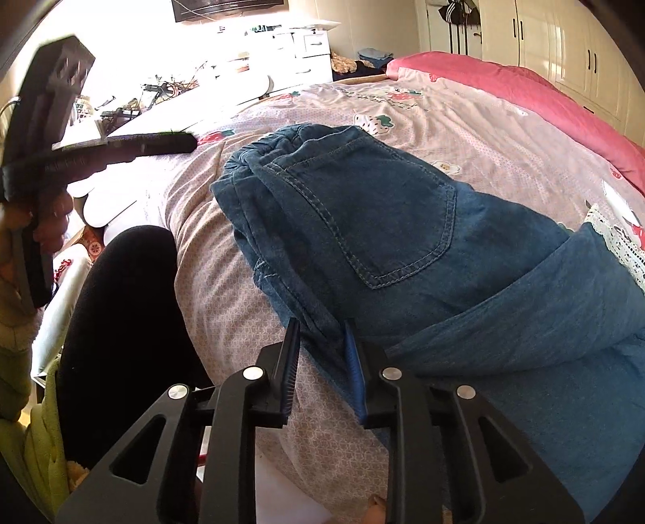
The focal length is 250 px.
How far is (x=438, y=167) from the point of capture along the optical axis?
9.30 inches

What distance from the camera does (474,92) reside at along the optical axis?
450 mm

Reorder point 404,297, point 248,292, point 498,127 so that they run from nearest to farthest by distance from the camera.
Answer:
point 404,297, point 248,292, point 498,127

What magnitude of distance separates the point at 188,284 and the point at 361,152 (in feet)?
0.584

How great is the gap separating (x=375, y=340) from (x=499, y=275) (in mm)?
78

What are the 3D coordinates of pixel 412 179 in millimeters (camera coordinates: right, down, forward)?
(63, -58, 153)

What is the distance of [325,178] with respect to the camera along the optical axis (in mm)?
149

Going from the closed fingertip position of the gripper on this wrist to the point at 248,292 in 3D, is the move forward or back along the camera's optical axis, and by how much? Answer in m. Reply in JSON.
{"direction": "forward", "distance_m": 0.040}

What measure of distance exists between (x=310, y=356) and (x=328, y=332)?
1.9 centimetres

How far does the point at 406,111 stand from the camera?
373mm

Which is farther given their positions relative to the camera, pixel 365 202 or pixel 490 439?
pixel 365 202

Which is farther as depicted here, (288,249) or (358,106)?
(358,106)

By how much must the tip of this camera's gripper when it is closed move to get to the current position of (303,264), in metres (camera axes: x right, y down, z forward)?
(-0.010, -0.037, 0.004)

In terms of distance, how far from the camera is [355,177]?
15.3cm

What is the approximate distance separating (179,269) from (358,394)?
198 mm

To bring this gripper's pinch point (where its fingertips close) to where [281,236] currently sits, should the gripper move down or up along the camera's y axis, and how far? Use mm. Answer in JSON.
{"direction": "up", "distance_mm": 53}

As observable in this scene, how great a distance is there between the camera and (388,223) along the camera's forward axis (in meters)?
0.144

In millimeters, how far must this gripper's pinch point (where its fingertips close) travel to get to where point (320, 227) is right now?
58

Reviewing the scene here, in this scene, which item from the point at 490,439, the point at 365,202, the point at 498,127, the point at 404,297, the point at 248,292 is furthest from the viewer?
the point at 498,127

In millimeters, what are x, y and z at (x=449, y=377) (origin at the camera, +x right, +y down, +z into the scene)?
(63, 54, 99)

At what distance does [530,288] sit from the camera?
0.096m

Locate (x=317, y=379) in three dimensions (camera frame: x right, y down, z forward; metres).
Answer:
(-0.002, 0.062, 0.124)

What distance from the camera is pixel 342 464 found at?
99 millimetres

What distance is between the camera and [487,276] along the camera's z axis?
0.368 feet

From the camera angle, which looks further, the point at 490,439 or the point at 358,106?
the point at 358,106

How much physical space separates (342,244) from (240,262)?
89 millimetres

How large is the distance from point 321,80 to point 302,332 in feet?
5.729
